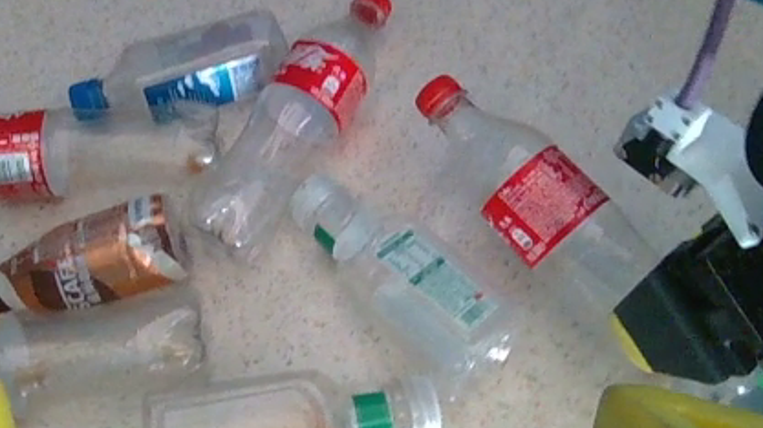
If the wrist turned the camera away from the blue-capped bottle at [222, 63], would it be turning left or right?
1) left
2) right

2) right

Where would you grab the blue-capped bottle at [222, 63], its left or right side, to pull it in toward the middle of the image?
1) right
2) left

1) right

